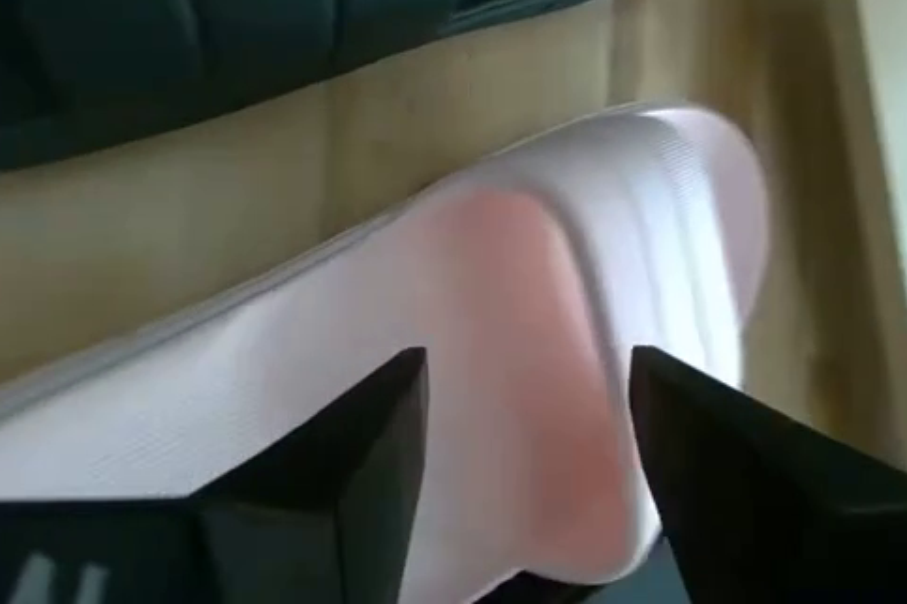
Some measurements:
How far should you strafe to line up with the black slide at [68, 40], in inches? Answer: Maybe 2.7 inches to the left.
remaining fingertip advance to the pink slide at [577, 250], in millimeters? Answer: 16 millimeters from the fingertips.
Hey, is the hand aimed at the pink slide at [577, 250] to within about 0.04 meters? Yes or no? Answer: yes
